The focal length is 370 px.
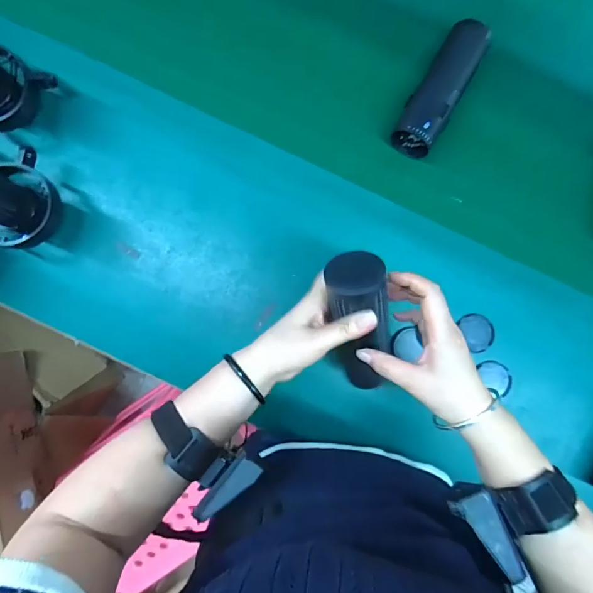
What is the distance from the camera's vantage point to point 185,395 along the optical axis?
329mm

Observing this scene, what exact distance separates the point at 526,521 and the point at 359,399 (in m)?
0.229

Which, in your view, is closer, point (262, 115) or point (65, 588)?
point (65, 588)

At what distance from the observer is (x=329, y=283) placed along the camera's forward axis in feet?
1.069

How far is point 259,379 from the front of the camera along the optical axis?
33.5 cm

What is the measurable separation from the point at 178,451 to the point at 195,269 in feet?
0.839

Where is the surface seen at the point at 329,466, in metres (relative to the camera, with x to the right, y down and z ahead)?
(0.034, 0.174, 0.382)

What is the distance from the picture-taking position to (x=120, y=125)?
1.678 ft

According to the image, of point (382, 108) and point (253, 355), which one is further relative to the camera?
point (382, 108)

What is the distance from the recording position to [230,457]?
333 mm

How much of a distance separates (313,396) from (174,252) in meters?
0.269

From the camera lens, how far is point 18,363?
2.672 ft

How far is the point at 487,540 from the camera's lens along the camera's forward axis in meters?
0.283

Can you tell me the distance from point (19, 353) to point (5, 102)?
0.578 meters

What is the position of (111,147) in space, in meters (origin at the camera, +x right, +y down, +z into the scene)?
(-0.255, -0.205, 0.513)

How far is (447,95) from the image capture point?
0.462 metres

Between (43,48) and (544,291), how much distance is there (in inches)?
29.83

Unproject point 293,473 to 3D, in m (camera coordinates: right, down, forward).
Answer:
(-0.003, 0.179, 0.378)

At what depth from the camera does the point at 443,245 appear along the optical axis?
51.4cm

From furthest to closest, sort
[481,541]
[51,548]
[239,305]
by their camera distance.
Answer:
[239,305]
[481,541]
[51,548]

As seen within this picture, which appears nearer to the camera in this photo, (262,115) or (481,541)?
(481,541)

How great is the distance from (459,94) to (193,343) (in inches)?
18.42

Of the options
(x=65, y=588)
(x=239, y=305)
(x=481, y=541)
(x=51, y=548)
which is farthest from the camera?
(x=239, y=305)
